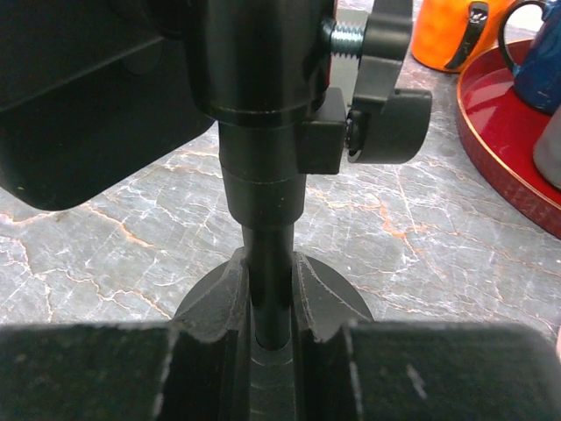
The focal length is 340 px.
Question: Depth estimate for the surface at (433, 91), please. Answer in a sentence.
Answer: It's about 0.346 meters away.

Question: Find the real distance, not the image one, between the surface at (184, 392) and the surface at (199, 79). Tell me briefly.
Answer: About 0.055 meters apart.

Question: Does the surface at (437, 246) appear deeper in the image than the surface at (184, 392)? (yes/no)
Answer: yes

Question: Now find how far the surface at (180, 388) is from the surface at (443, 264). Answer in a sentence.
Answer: They're about 0.216 meters apart.

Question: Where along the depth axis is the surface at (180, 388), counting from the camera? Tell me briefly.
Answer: Close to 0.039 meters.

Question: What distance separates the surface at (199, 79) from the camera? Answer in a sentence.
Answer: It's 0.068 meters away.

